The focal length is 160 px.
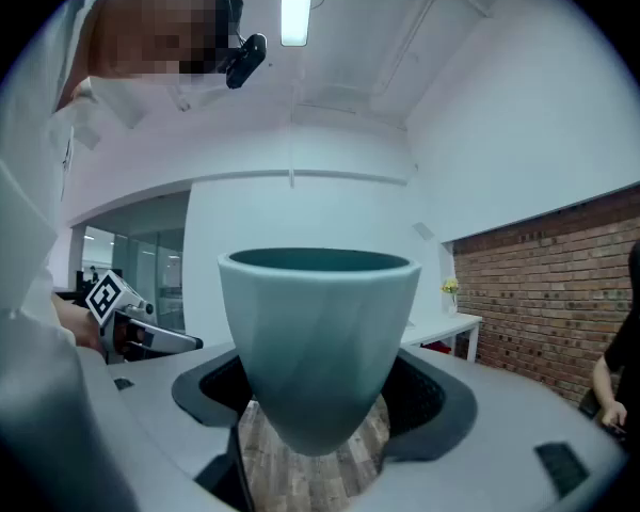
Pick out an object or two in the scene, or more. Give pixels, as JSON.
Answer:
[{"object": "cup", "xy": [317, 335]}]

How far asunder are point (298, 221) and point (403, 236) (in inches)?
41.02

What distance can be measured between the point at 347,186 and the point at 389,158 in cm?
64.8

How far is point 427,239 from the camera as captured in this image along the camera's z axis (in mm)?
1486

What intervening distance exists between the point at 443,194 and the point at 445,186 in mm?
84

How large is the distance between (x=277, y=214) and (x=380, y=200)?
1016mm

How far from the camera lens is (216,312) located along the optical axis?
1.181m

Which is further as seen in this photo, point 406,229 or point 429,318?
point 406,229

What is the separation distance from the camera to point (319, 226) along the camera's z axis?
1411 mm

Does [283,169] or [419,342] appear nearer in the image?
[419,342]

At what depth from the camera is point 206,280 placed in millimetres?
1211

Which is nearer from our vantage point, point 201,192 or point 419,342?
point 419,342

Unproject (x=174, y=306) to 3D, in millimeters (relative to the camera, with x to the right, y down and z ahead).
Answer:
(-1517, 522, 1295)

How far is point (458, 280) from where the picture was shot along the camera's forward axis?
1277 millimetres

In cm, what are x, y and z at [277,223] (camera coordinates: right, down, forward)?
(-36.8, -28.5, 137.0)

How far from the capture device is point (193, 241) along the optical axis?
4.079ft

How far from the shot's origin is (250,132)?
4.697 feet

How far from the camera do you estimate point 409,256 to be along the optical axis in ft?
4.845
